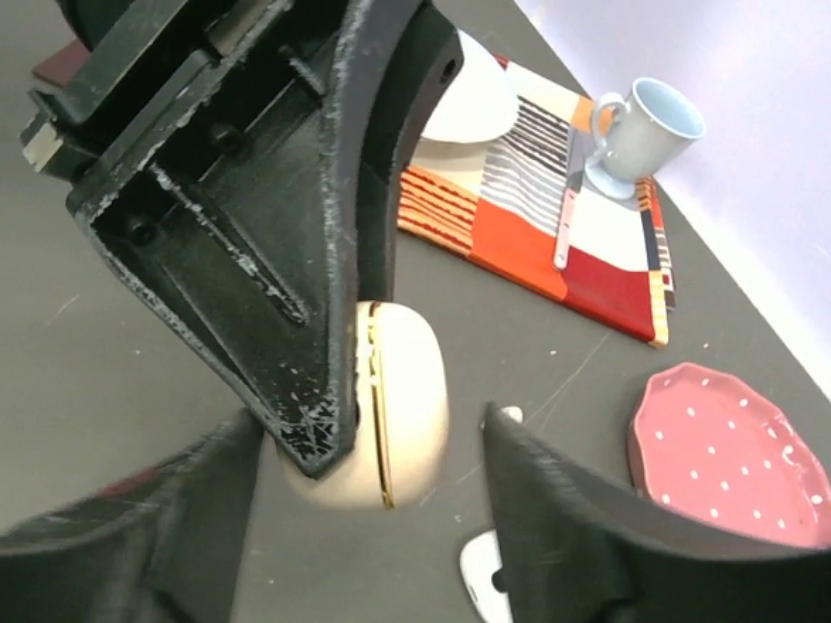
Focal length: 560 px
What's the camera depth reading for the earbud @ (391, 467), in m? The camera is 0.133m from the earbud @ (391, 467).
What's the camera depth reading for the pink plate @ (718, 453), in m? The camera is 0.443m from the pink plate @ (718, 453).
How far do I need to slide sideways to line up with the earbud @ (391, 467), in m? Close to 0.005m right.
The pink plate @ (718, 453) sideways from the fingers: how far, in m? About 0.272m right, I think.
